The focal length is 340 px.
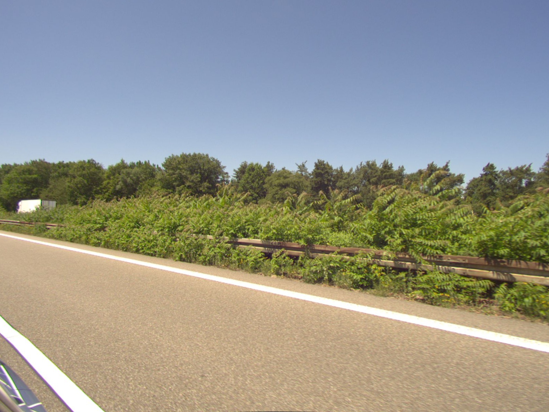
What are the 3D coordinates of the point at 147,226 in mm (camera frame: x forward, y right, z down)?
(12646, -4654, 715)

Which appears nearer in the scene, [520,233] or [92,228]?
[520,233]

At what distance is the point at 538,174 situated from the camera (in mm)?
78540

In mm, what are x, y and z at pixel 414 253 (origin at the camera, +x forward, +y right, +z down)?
(5997, 2468, 811)

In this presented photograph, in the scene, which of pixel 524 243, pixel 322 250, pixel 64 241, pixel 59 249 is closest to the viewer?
pixel 524 243

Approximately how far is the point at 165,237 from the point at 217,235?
7.92 ft

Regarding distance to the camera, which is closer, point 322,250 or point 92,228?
point 322,250

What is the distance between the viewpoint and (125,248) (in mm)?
12146

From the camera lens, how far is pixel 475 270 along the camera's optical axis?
532 cm

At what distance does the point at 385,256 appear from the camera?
6.48 m

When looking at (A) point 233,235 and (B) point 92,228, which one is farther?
(B) point 92,228

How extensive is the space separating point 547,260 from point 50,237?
20688mm

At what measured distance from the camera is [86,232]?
48.4ft

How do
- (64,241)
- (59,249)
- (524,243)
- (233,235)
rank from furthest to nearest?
(64,241) → (59,249) → (233,235) → (524,243)

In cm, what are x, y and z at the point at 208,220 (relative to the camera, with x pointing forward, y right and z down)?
(1034, -199, 42)

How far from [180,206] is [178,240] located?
1672 millimetres

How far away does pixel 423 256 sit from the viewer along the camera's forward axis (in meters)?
5.88

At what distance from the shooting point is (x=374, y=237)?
7.17 m

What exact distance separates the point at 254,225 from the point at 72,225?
38.4ft

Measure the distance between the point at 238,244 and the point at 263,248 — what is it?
3.22 feet

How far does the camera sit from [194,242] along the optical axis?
9651 mm

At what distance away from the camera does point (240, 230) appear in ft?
30.4

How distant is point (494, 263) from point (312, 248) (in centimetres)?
341
